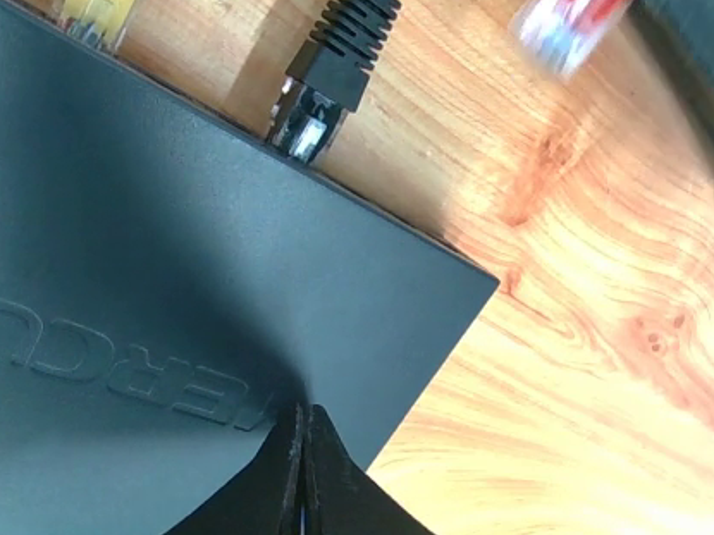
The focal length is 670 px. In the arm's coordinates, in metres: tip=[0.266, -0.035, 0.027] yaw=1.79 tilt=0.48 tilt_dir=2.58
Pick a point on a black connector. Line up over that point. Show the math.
Black connector: at (331, 67)
Where the gripper would land: (300, 419)
Gap right in the image ~ 0.009 m
Gap up in the image ~ 0.072 m
Image right, in the arm's axes = (cos(yaw), sin(yaw)) = (cos(1.79), sin(1.79)) = (-0.217, 0.976)
Image up, in the arm's axes = (-sin(yaw), cos(yaw)) = (-0.976, -0.217)
Move = gap right * image right + gap up * image up = 0.009 * (-0.217, 0.976) + 0.072 * (-0.976, -0.217) = (-0.072, -0.007) m
Target = tip + move = (0.266, -0.035) + (-0.072, -0.007) = (0.194, -0.042) m
Distance to move = sqrt((-0.072)**2 + (-0.007)**2) = 0.072 m
Lined up before moving (within 0.02 m)? 0.072 >= 0.02, so no
